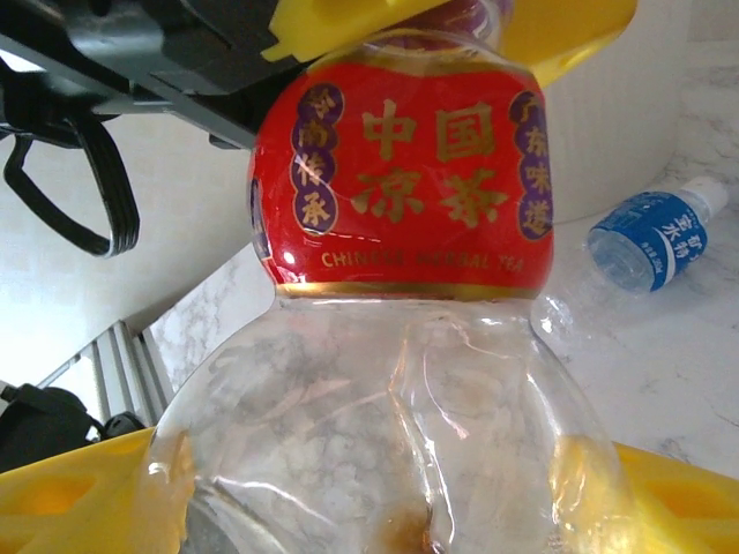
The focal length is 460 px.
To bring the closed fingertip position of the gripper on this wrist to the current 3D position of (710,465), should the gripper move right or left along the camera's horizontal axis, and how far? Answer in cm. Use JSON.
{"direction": "right", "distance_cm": 19.2}

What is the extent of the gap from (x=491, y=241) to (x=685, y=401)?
274 mm

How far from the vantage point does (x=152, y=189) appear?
63.2 centimetres

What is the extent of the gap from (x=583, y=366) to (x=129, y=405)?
19.34 inches

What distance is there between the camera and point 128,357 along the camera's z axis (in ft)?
1.990

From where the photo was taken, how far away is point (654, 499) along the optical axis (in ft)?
0.212

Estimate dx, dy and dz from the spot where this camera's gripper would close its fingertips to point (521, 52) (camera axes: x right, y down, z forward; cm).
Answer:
(3.5, -8.9, 1.2)

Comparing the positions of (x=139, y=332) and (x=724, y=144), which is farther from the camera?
(x=139, y=332)

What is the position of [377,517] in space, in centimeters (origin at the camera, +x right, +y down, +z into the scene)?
(0.2, 4.7, 9.0)

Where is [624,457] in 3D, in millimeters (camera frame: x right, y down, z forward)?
(44, 31, 78)

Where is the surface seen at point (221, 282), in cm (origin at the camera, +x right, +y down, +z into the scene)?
(-20.4, 0.2, 62.4)

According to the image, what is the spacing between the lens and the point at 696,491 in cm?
7.0

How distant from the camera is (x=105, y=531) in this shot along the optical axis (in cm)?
6.5

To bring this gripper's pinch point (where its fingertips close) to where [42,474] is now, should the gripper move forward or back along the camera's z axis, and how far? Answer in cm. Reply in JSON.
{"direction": "back", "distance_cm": 2.2}

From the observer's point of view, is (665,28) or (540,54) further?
(665,28)

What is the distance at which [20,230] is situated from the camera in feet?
1.847

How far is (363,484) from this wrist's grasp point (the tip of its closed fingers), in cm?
0.6

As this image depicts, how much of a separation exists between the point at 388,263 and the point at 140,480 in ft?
0.185

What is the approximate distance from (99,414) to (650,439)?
57.2cm

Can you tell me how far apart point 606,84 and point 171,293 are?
0.637 meters

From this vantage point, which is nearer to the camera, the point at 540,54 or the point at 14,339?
the point at 540,54

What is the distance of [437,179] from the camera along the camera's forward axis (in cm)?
8.4

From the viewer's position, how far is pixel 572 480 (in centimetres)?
8.4

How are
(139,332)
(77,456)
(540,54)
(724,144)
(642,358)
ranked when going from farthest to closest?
(139,332)
(724,144)
(642,358)
(540,54)
(77,456)

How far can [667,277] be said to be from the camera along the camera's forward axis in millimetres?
301

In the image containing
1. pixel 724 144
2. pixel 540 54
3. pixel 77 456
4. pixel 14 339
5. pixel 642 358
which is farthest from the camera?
pixel 14 339

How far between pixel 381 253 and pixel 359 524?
0.177 feet
